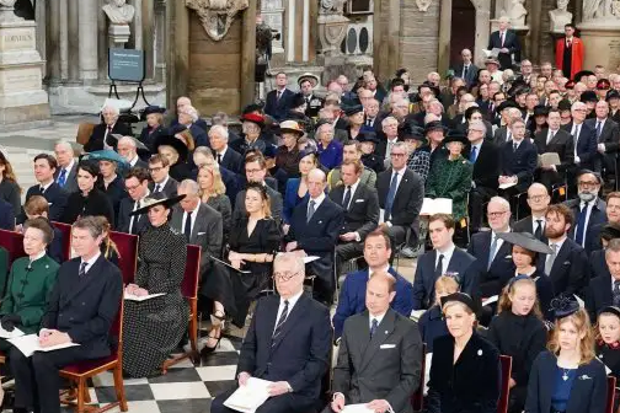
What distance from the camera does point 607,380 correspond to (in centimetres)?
701

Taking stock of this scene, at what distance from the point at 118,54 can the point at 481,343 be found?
13.0 meters

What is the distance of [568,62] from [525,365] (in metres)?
17.2

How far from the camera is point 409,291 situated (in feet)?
28.5

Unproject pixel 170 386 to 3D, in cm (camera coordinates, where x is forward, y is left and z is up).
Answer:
(981, 103, -133)

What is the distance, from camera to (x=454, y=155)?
13319 millimetres

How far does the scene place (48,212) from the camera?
10772 mm

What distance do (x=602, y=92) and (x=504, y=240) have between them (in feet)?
31.1

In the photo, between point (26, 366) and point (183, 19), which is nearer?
point (26, 366)

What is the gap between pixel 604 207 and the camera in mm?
11874

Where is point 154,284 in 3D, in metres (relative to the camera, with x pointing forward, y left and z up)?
(9.92, 1.16, -0.58)

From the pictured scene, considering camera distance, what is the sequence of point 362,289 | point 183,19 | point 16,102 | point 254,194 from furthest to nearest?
1. point 16,102
2. point 183,19
3. point 254,194
4. point 362,289

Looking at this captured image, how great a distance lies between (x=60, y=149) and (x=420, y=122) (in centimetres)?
552

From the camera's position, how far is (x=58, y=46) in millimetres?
23390

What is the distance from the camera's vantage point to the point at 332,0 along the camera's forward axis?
30339 millimetres

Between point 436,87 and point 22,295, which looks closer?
point 22,295

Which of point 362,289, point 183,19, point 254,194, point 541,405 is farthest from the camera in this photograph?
point 183,19

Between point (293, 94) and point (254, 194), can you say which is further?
point (293, 94)

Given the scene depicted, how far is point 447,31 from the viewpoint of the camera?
21.2 metres

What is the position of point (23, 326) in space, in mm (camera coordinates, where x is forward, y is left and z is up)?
(8841, 1893, -794)

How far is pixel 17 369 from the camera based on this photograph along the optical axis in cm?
875

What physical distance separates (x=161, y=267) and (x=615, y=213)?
350 cm

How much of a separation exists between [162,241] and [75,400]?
1419 mm
